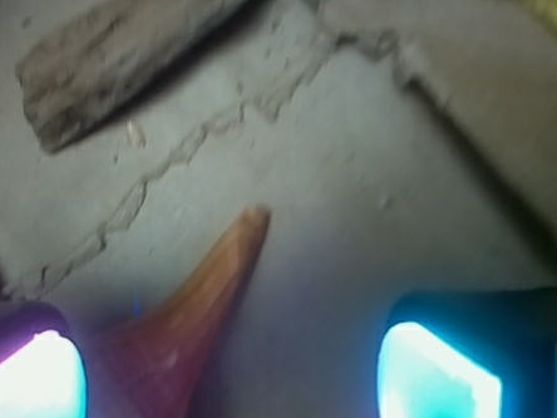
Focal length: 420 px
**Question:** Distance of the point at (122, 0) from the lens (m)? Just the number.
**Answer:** 0.085

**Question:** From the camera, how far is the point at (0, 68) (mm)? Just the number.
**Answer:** 91

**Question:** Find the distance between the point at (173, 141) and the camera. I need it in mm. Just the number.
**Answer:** 96

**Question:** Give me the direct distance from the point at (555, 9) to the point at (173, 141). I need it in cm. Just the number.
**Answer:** 9.5

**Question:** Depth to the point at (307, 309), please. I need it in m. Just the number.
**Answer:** 0.098

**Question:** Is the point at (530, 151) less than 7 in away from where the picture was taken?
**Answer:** yes

